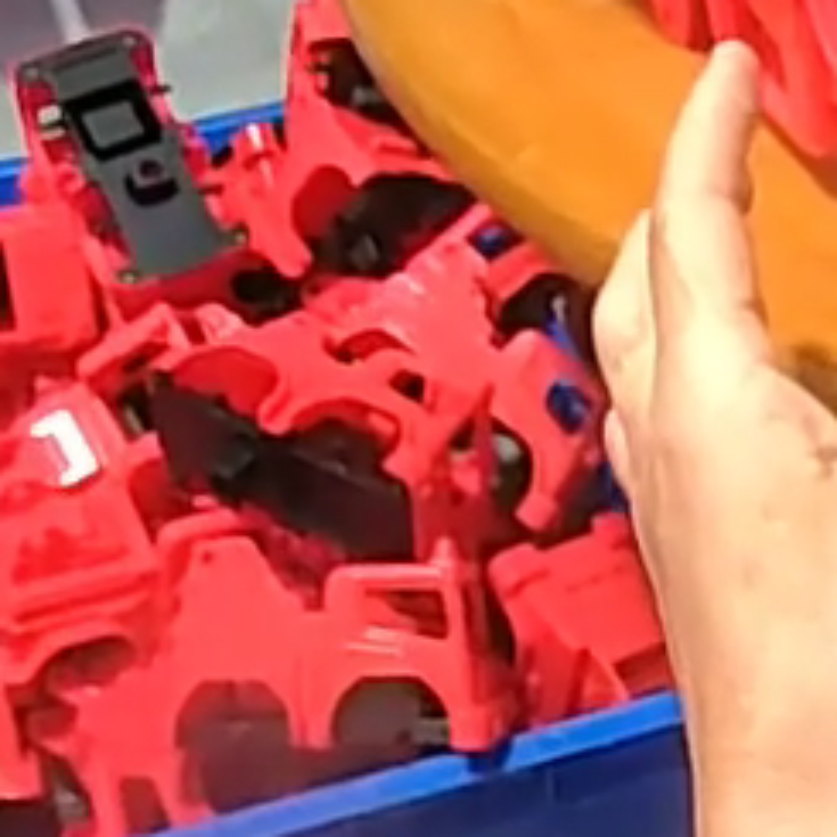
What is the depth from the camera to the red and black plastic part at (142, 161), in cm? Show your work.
Edge pixels: (58, 47), (182, 293)
True size across the line of sight ≈ 14.9 cm
Size in pixels = sqrt((182 - 58)^2 + (293 - 47)^2) = 275 px
Focal length ≈ 1920 px
Distance = focal length * true size / size in pixels = 1920 * 14.9 / 275 = 104.0 cm
